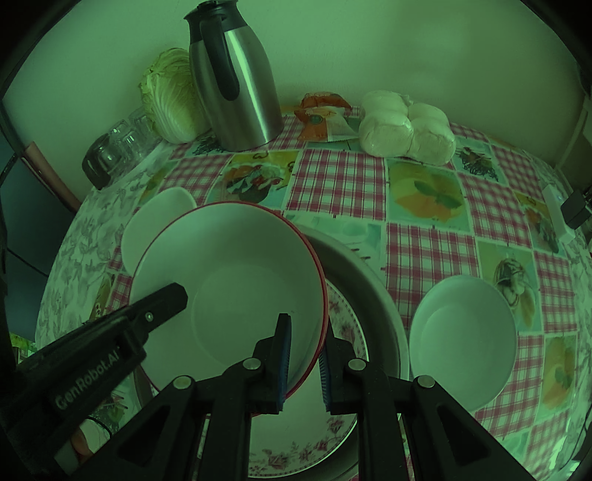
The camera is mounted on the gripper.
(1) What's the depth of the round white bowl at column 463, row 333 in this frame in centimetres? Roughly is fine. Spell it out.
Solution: Sixteen centimetres.
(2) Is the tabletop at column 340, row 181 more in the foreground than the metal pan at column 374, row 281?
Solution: No.
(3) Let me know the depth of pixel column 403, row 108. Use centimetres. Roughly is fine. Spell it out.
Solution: Twenty-six centimetres.
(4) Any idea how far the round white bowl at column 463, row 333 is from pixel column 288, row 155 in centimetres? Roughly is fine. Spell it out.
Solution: Thirty-three centimetres.
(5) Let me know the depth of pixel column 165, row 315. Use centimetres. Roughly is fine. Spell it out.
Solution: Eleven centimetres.
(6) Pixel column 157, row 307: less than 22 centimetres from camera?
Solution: Yes.
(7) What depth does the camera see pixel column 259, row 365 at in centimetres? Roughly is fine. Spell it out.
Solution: Seven centimetres.
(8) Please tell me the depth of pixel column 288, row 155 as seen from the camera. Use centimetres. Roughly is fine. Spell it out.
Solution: Thirty-two centimetres.
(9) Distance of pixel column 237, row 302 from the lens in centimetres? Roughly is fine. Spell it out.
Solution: Fifteen centimetres.
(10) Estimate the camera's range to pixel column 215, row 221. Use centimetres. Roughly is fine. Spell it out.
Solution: Thirteen centimetres.
